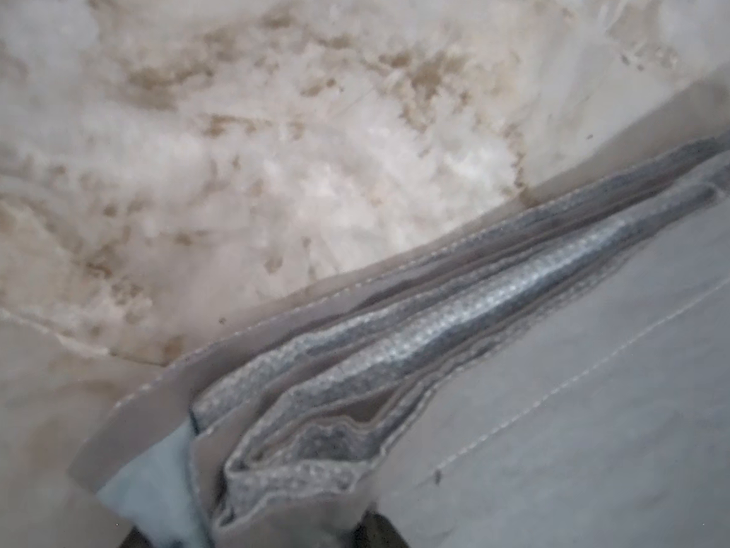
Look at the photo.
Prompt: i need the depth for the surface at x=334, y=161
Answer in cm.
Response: 10 cm

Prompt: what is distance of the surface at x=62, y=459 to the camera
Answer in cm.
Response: 7 cm

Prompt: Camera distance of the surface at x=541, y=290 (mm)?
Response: 119 mm

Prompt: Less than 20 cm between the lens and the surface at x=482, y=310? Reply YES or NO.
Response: YES

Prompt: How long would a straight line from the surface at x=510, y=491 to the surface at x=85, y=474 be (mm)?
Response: 100 mm

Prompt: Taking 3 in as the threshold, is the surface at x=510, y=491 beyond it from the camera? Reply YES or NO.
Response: YES

